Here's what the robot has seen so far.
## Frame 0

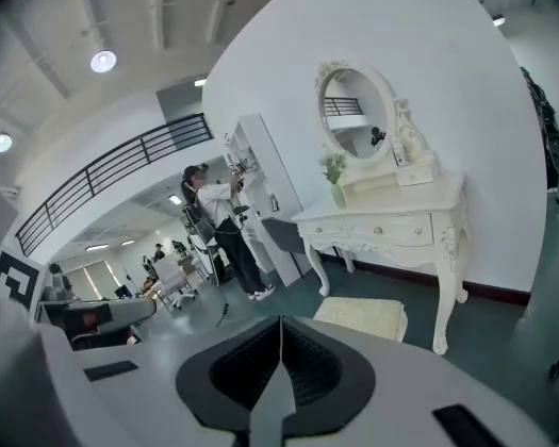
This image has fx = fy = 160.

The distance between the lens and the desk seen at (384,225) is 55.5 cm.
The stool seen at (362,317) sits 51.8 cm from the camera.
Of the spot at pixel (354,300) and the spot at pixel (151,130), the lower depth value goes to the spot at pixel (354,300).
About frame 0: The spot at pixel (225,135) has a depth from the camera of 229.2 cm.
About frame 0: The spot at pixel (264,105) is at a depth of 151.8 cm.
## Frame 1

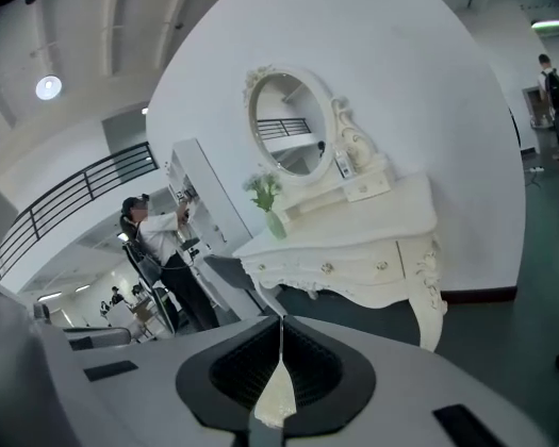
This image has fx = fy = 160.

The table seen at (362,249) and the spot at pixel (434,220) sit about 16.7 cm from each other.
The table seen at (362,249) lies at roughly 35.0 cm from the camera.
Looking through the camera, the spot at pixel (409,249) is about 28.9 cm away.
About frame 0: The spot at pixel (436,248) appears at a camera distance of 41.7 cm.
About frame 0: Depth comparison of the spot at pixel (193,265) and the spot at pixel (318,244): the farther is the spot at pixel (193,265).
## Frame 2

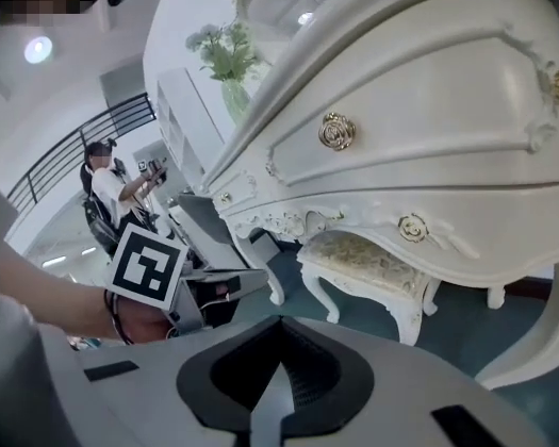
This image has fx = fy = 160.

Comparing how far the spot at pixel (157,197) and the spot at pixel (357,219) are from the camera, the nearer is the spot at pixel (357,219).
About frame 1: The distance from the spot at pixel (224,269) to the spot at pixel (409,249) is 115.2 cm.
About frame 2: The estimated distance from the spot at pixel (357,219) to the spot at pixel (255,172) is 22.2 cm.
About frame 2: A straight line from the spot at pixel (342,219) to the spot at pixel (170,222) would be 286.2 cm long.
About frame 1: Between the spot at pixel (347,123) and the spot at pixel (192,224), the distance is 215.7 cm.
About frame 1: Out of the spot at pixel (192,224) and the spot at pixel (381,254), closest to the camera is the spot at pixel (381,254).
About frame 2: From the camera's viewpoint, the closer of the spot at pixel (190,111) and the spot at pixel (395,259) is the spot at pixel (395,259).
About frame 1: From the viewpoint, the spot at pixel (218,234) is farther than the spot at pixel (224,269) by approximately 99.1 cm.
